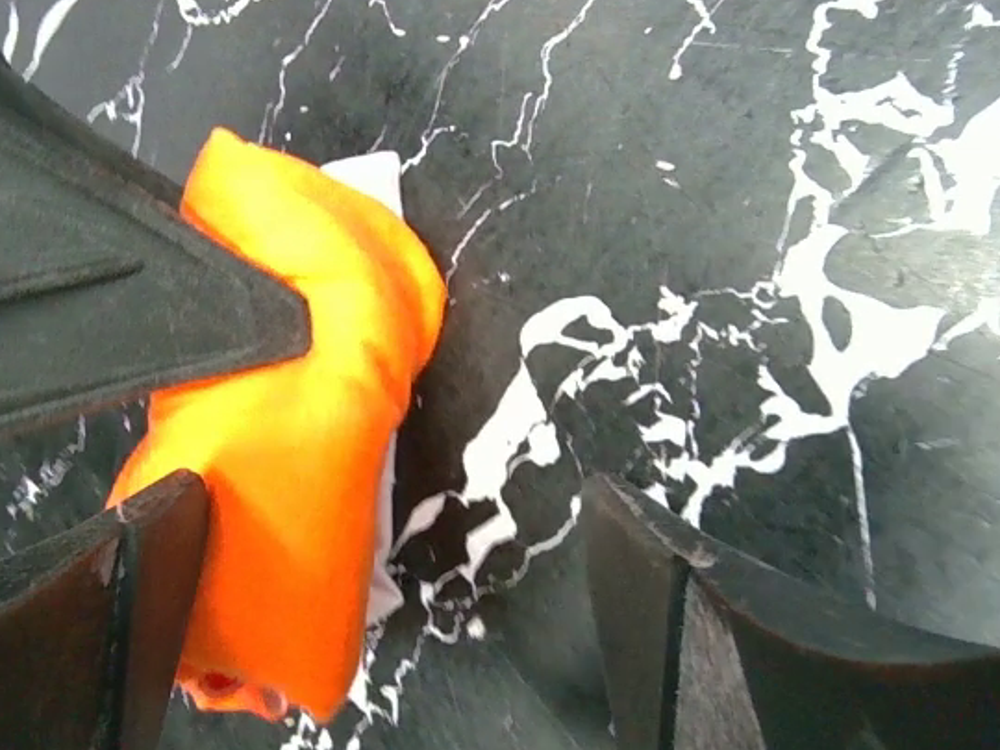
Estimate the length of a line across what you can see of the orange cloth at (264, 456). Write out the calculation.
Physical size ≈ 10.4 cm
Edges: (203, 706), (332, 179)
Size in the image = sqrt((332 - 203)^2 + (706 - 179)^2) = 543 px
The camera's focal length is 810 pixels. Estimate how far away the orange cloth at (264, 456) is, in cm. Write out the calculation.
Distance = focal length * physical size / size in the image = 810 * 10.4 / 543 = 15.5 cm
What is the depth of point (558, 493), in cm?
16.5
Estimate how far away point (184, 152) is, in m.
0.22
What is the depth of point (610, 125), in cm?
15.9
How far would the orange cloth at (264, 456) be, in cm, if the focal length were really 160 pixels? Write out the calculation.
Distance = focal length * physical size / size in the image = 160 * 10.4 / 543 = 3.1 cm
